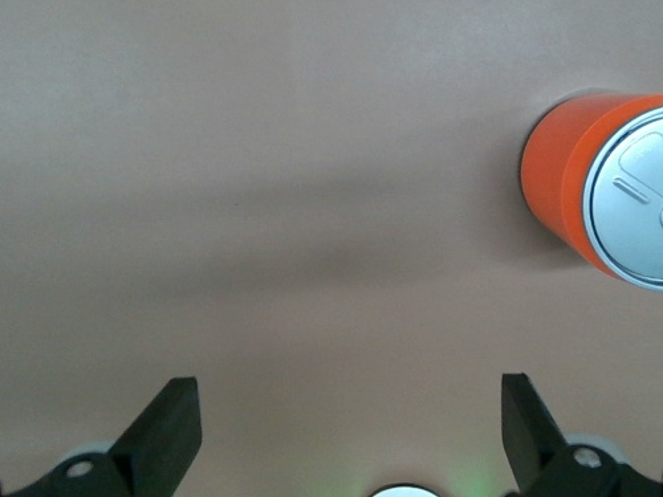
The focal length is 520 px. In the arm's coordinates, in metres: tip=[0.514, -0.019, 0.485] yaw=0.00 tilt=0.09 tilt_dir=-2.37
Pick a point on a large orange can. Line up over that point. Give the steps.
Large orange can: at (657, 186)
Spot straight below the gripper: (397, 174)
Error right in the image ≈ 0.227 m
Error up in the image ≈ 0.017 m (measured in the arm's xy plane; from this camera angle, the point appears below the landing spot)
Image right, in the arm's axes = (cos(yaw), sin(yaw)) = (cos(0.00), sin(0.00)) = (1.000, 0.000)
Image up, in the arm's axes = (-sin(yaw), cos(yaw)) = (0.000, 1.000)
Move = error right · image right + error up · image up = 0.227 · (1.000, 0.000) + 0.017 · (0.000, 1.000) = (0.227, 0.017) m
New position = tip + move = (0.514, -0.019) + (0.227, 0.017) = (0.741, -0.002) m
Length of the move = √(0.227² + 0.017²) = 0.228 m
Lined up before moving (within 0.02 m)? 0.228 ≥ 0.02, so no
